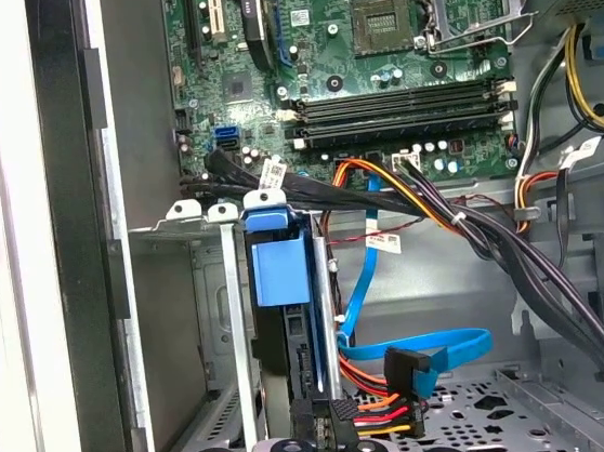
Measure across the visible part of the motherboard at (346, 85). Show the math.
True size ≈ 23.9 cm
Edge pixels: (172, 85), (513, 85)
Apparent size = 513 - 172 = 341 px
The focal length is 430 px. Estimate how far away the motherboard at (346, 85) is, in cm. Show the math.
Depth = focal length * true size / apparent size = 430 * 23.9 / 341 = 30.1 cm
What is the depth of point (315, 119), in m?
0.30
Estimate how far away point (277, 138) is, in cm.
31.3
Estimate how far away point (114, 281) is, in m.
0.17
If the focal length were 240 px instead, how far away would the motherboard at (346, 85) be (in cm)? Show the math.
Depth = focal length * true size / apparent size = 240 * 23.9 / 341 = 16.8 cm
